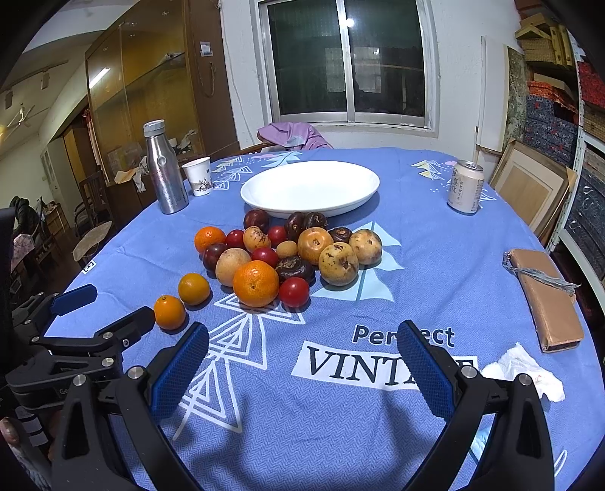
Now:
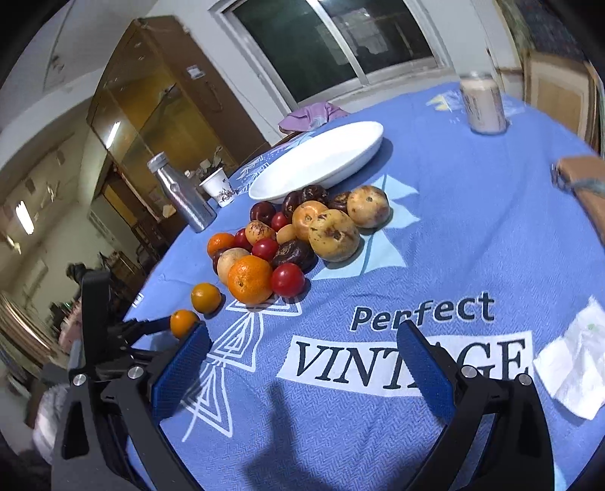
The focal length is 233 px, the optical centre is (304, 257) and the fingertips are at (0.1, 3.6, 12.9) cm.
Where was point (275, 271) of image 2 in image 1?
[285, 282]
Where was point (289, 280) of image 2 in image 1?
[298, 293]
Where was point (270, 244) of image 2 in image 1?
[271, 254]
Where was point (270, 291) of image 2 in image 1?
[273, 298]
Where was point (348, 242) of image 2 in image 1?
[352, 272]
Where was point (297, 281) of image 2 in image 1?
[305, 295]
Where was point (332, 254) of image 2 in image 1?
[338, 279]
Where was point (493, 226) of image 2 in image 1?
[456, 285]
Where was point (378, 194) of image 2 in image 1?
[377, 240]
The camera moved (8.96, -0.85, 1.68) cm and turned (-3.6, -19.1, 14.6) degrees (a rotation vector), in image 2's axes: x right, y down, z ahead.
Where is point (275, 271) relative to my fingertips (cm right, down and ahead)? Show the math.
Match in image 1: (285, 282)
Lens distortion: small
Corrected for the turn = (285, 282) rotated by (3.6, 19.1, -14.6) degrees = (368, 262)
Shift in x = 368 − 275 = 93 px
Pixels from centre = 368 − 304 = 64 px
Depth = (focal length × move right − pixels from centre × move ahead) / shift = (233 × 8.96 − 64 × 1.68) / 93 = (2087.68 − 107.52) / 93 = 1980.16 / 93 = 21.3 cm
Right of the camera = (x − centre x) × depth / focal length = (275 − 304) × 21.3 / 233 = -2.7 cm
Down from the camera = (y − centre y) × depth / focal length = (271 − 257) × 21.3 / 233 = 1.3 cm
From the fingertips = (right, down, depth) − fingertips = (-2.7, 1.3, 21.3) − (0.1, 3.6, 12.9) = (-2.8, -2.3, 8.4) cm
Between the fingers? no
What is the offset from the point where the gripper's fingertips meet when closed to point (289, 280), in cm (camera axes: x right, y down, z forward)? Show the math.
Match in image 1: (298, 293)
Lens distortion: small
Corrected for the turn = (298, 293) rotated by (3.6, 19.1, -14.6) degrees = (385, 270)
Shift in x = 385 − 289 = 96 px
Pixels from centre = 385 − 304 = 81 px
Depth = (focal length × move right − pixels from centre × move ahead) / shift = (233 × 8.96 − 81 × 1.68) / 96 = (2087.68 − 136.08) / 96 = 1951.6 / 96 = 20.3 cm
Right of the camera = (x − centre x) × depth / focal length = (289 − 304) × 20.3 / 233 = -1.3 cm
Down from the camera = (y − centre y) × depth / focal length = (280 − 257) × 20.3 / 233 = 2.0 cm
From the fingertips = (right, down, depth) − fingertips = (-1.3, 2.0, 20.3) − (0.1, 3.6, 12.9) = (-1.4, -1.6, 7.4) cm
Between the fingers? no
